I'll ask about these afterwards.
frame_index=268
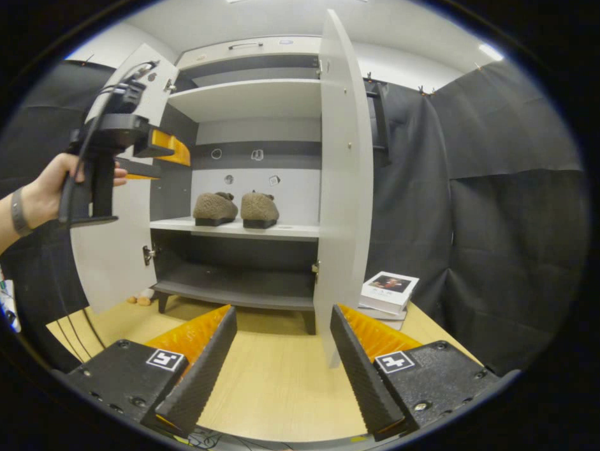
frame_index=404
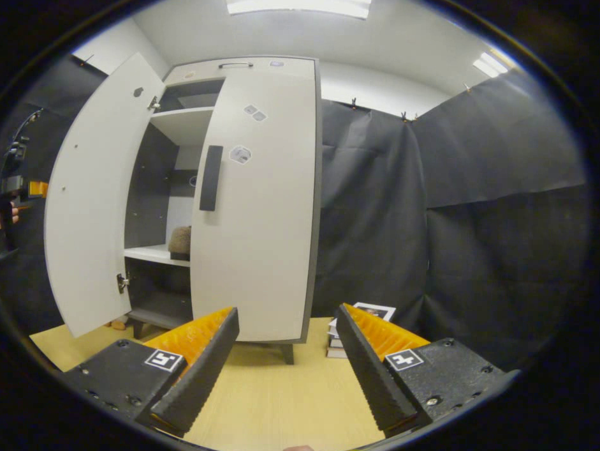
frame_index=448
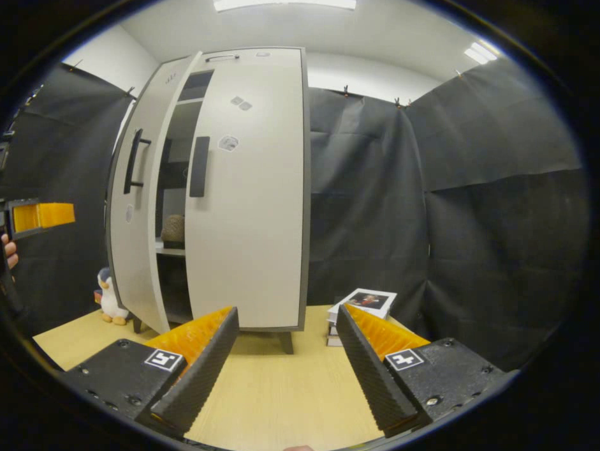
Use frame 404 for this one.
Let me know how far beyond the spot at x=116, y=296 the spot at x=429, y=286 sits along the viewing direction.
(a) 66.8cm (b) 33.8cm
a
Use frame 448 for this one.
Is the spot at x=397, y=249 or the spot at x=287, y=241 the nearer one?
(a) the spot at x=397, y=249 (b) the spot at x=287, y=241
b
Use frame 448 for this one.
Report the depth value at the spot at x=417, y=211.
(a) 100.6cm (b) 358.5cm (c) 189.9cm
a
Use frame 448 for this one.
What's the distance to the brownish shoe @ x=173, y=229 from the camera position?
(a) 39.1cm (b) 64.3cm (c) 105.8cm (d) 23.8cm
a
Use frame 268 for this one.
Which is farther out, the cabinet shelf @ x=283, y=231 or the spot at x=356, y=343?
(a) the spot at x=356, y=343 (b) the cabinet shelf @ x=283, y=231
b
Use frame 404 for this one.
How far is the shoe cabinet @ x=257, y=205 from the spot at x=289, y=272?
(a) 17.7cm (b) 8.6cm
a
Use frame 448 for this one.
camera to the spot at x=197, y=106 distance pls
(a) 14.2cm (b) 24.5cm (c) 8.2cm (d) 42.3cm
d
